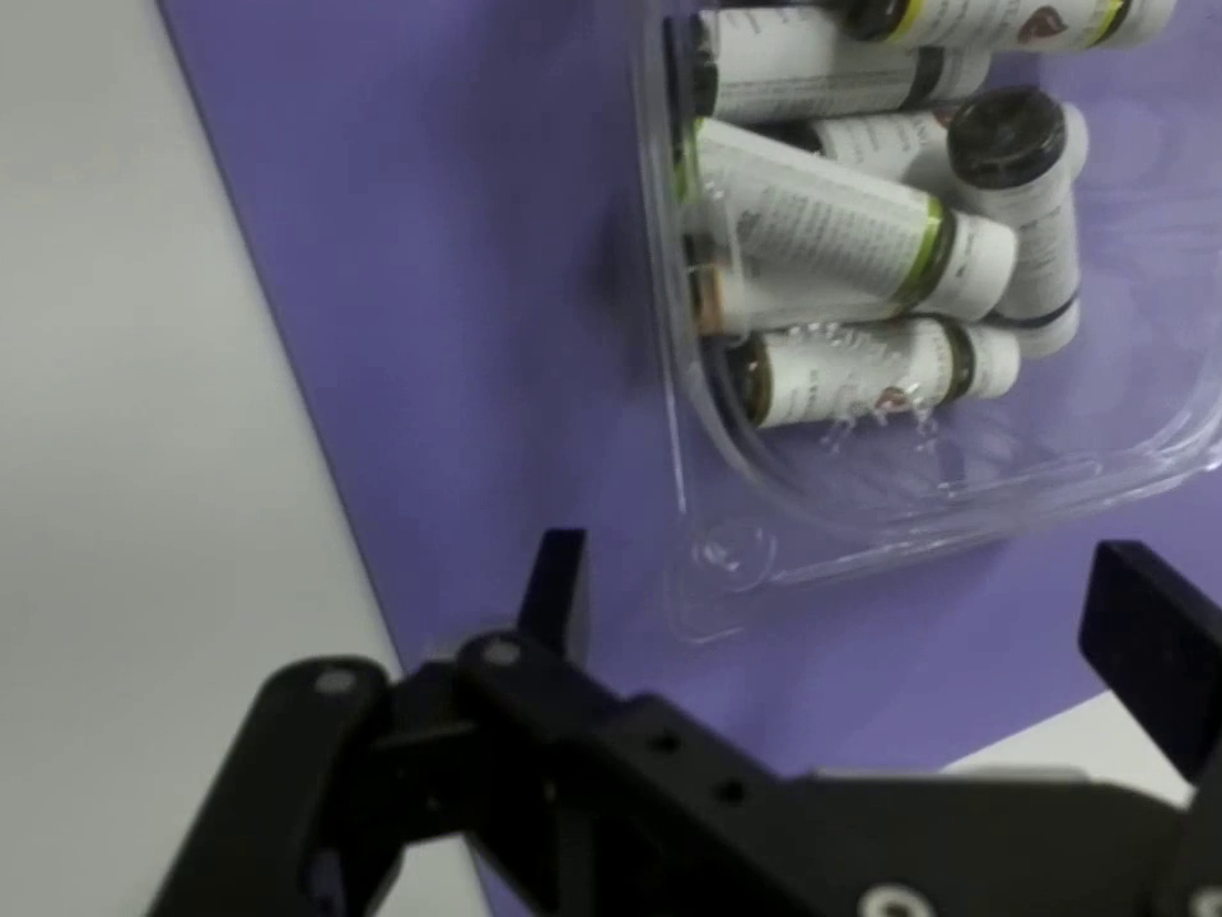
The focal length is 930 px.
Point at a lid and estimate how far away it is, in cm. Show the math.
Location: (1004, 138)
Edge pixels: (948, 138), (1066, 138)
Size in pixels = 1066 - 948 = 118 px
Real size ≈ 2.3 cm
Depth = focal length · real size / size in pixels = 930 · 2.3 / 118 = 18.1 cm
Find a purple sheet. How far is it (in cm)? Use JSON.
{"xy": [416, 122], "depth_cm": 20.2}
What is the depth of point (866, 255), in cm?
19.3
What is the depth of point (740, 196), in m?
0.190
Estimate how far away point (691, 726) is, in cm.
9.4
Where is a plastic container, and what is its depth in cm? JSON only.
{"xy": [819, 501], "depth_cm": 25.9}
